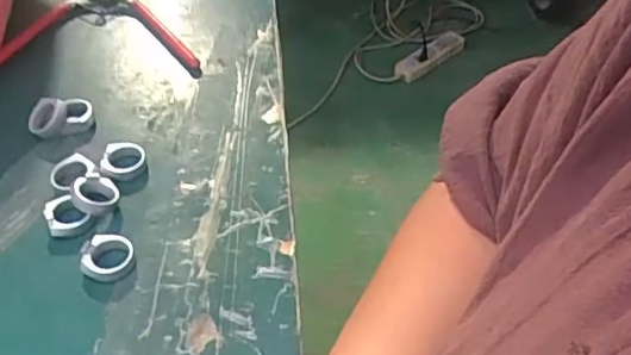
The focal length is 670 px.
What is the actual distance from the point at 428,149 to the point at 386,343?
1.281 m

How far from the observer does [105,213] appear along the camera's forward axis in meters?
0.373

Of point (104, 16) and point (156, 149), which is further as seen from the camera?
point (104, 16)

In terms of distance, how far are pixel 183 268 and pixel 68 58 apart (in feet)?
0.688

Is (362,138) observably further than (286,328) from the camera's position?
Yes

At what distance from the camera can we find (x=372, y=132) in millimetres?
1524

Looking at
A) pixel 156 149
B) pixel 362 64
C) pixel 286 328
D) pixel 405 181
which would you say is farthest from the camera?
pixel 362 64

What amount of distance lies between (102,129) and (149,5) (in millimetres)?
132

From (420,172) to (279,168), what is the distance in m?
1.104

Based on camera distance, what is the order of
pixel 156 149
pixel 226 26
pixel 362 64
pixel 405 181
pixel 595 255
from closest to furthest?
pixel 595 255 → pixel 156 149 → pixel 226 26 → pixel 405 181 → pixel 362 64

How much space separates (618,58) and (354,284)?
3.397 feet

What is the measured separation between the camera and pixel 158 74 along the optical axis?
0.467 m

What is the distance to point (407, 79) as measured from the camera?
5.522ft

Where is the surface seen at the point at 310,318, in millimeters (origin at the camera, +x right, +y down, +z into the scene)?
(-9, 234, 1120)

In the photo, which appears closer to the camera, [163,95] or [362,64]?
[163,95]

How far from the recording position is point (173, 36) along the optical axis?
0.491 meters

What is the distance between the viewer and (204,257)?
1.181 feet

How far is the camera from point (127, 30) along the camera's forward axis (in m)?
0.502

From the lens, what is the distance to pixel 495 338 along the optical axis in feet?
0.701

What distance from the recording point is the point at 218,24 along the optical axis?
49.9 cm

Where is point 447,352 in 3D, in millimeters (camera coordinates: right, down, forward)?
(48, 64, 246)

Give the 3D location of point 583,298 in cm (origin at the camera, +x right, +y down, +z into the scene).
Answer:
(7.4, 3.3, 18.5)

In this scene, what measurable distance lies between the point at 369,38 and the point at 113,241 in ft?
4.838
